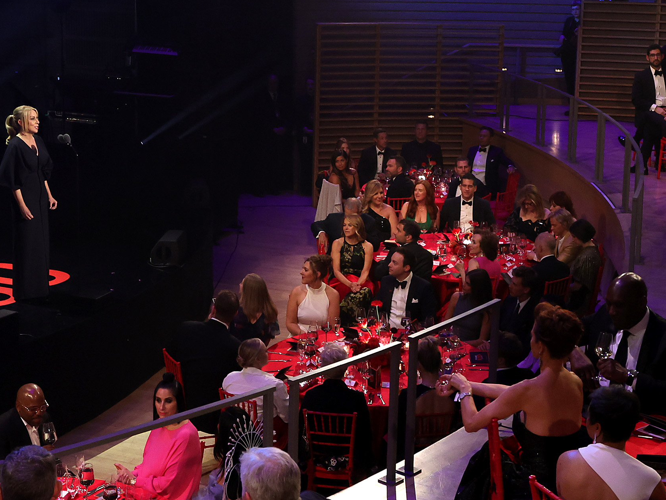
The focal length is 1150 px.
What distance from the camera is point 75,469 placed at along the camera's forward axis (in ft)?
17.8

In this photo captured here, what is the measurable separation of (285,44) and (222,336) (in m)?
9.78

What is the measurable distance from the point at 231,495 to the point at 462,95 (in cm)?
1167

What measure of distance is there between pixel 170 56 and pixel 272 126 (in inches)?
85.4

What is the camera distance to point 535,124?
15.1m

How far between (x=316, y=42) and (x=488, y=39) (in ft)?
9.16

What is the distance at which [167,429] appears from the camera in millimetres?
5731

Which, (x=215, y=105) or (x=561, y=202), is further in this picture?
(x=215, y=105)

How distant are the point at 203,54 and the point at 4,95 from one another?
3701 mm

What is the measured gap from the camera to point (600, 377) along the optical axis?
5.06 meters

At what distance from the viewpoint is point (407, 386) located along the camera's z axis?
19.0ft

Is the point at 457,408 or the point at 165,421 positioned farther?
the point at 457,408

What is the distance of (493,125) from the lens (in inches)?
606

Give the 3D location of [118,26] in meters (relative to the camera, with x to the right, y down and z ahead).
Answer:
(-3.26, -3.39, 17.38)

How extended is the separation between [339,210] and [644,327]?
21.7 feet

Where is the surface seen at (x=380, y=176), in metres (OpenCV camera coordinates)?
(0.54, -0.84, 12.98)

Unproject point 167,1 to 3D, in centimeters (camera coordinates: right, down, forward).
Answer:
(-212, -319, 1464)

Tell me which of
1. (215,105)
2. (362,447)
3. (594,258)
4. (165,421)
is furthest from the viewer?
(215,105)

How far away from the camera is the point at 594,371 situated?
4939 millimetres

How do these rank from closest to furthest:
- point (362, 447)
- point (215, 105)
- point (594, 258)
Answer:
point (362, 447)
point (594, 258)
point (215, 105)

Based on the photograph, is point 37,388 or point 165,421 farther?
point 37,388

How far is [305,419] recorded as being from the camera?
6031mm

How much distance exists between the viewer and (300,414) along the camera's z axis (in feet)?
19.1
